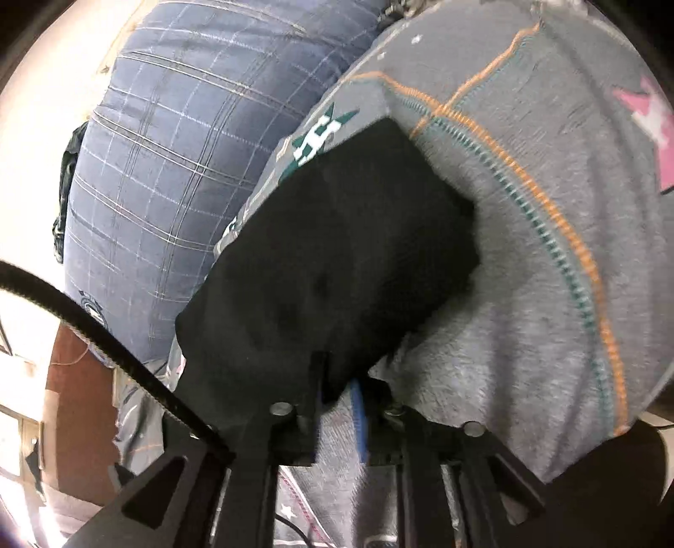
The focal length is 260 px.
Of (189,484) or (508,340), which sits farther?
(508,340)

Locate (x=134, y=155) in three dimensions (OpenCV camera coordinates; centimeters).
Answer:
(-39.1, -26.7, 34.5)

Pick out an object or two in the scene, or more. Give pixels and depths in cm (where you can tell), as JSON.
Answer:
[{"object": "black toothed strap", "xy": [105, 342]}, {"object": "pants", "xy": [168, 148], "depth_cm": 35.3}]

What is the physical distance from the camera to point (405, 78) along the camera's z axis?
0.149 metres

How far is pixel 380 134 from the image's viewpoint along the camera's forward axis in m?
0.133

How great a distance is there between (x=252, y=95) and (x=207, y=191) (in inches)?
7.62

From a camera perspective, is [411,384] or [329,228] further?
[329,228]

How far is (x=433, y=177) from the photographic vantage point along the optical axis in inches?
4.10

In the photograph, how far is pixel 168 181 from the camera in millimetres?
388

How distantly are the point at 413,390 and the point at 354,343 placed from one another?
0.114ft

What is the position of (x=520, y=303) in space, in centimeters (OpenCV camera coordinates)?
(7.0, 0.5, 7.8)

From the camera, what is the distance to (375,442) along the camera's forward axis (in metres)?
0.070

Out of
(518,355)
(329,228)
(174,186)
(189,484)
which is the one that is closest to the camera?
(189,484)

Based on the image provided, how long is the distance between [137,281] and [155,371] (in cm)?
29.6

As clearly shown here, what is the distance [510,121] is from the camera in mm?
85

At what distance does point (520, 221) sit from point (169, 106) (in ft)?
1.746

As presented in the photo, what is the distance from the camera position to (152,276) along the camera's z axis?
1.612ft

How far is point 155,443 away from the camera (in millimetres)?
477
